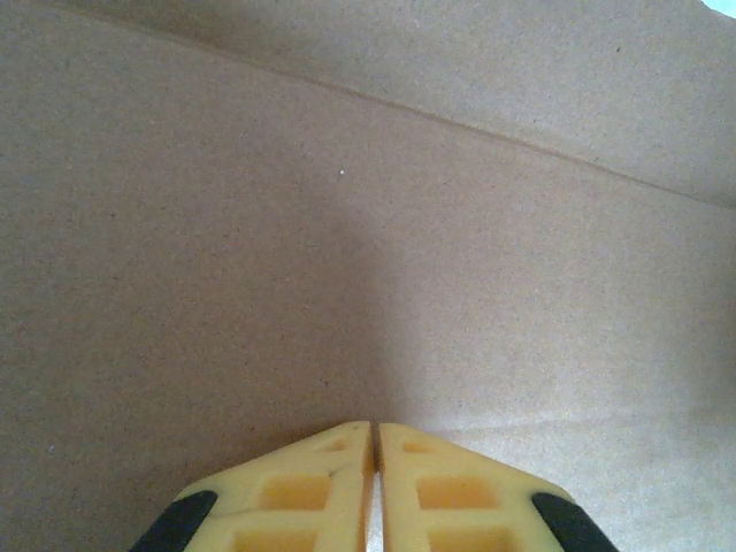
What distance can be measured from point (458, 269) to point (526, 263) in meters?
0.022

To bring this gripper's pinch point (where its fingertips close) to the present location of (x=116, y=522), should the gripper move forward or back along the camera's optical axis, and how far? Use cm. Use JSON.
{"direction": "back", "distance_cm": 1.8}

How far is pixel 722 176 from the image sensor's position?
15.8 centimetres

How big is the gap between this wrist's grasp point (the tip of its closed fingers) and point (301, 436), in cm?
1.5

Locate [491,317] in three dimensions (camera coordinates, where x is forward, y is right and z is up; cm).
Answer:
(11.1, 3.1, -1.0)

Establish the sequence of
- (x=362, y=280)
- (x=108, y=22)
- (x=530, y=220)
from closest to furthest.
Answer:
(x=108, y=22) < (x=362, y=280) < (x=530, y=220)

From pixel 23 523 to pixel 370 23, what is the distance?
10.8cm

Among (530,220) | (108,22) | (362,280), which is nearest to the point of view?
(108,22)

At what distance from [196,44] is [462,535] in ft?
0.287

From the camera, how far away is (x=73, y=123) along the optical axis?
0.232 ft

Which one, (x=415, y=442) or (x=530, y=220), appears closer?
(x=415, y=442)

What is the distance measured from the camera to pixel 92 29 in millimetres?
71

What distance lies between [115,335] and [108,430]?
1.6 centimetres

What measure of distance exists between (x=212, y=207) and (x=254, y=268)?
0.013 m

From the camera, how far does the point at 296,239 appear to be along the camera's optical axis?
3.46 inches

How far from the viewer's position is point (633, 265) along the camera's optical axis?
13.6 centimetres

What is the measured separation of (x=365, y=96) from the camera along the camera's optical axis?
94mm

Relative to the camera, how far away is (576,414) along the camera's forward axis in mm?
127

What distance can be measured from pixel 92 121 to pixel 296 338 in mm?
50

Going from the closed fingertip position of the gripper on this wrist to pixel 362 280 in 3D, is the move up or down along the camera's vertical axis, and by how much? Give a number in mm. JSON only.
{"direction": "up", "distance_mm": 34}

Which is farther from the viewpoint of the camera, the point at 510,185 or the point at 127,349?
the point at 510,185

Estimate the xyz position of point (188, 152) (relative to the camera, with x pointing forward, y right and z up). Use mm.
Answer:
(79, -31, 22)

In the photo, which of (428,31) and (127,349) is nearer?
(127,349)

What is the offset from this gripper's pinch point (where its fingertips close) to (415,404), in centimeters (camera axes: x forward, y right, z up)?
(0.8, 1.0, 0.6)

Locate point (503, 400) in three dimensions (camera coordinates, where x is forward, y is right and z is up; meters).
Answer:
(0.114, 0.034, -0.031)

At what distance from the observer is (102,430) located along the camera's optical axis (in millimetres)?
75

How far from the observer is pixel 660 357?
0.144 metres
